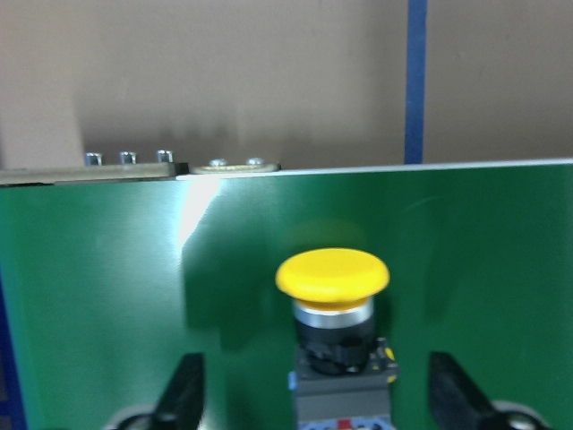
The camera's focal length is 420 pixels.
- Q: lateral offset of the yellow button near (329, 275) from the end effector's fingertips. [mm] Roughly is fine. Leave out the unit. Positive means right.
= 2
- Determine the vertical component, in the gripper camera image, of the yellow button near (329, 275)'s offset from the gripper's pointing line. [mm] Roughly is fine. Leave out the unit. Count down as positive.
= -37
